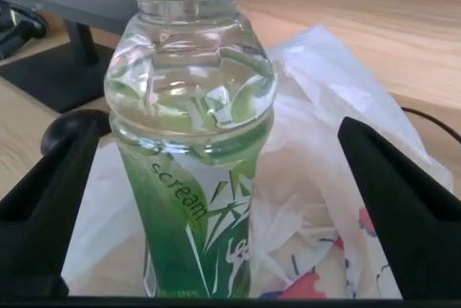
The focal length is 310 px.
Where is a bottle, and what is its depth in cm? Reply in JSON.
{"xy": [190, 83], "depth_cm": 9.0}
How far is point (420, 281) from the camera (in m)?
0.075
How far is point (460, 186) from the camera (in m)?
0.290
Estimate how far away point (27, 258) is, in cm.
6.8
